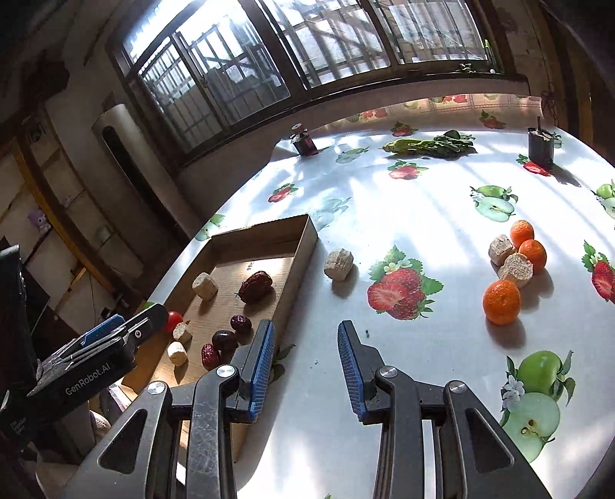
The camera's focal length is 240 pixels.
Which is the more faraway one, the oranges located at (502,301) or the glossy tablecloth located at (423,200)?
The glossy tablecloth is more distant.
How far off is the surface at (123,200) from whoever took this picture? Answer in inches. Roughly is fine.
About 59 in.
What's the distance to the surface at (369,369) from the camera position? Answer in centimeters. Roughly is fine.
Its depth is about 8 cm.
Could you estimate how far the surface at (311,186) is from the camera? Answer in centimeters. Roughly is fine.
Roughly 47 cm from the viewpoint.
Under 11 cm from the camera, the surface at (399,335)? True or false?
false
